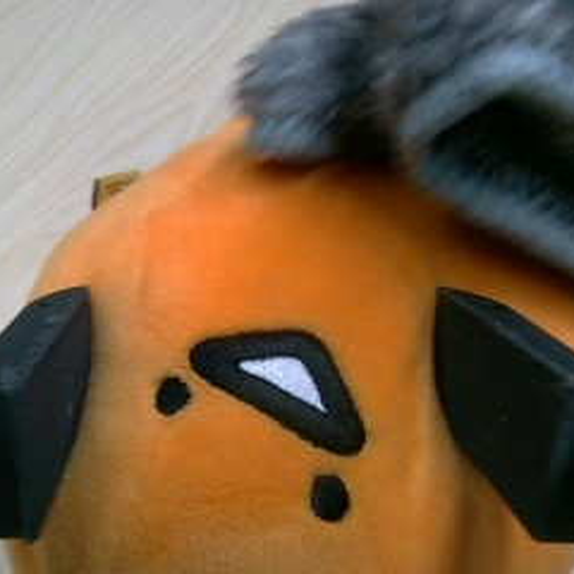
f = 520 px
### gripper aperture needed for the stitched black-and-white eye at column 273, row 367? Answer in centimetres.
About 1.5cm.

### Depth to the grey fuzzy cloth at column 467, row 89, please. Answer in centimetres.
8.3cm or so.

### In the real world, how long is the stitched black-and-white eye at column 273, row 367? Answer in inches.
Around 1.0in long.

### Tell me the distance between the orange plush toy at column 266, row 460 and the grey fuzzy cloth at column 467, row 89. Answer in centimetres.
Around 6.8cm.

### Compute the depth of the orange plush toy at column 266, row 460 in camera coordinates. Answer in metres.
Approximately 0.085m.

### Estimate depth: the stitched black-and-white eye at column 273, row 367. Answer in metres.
The depth is 0.088m.

